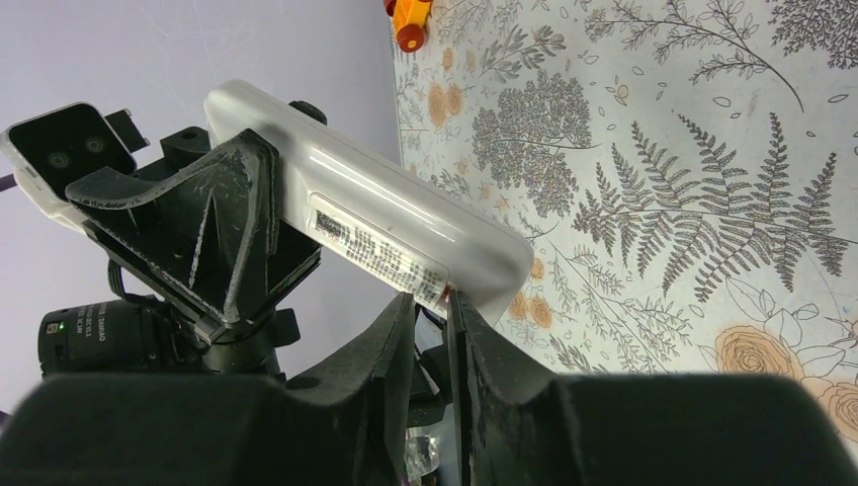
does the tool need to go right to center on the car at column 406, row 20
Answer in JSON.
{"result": false}
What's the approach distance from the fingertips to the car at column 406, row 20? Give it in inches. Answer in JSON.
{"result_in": 14.7}
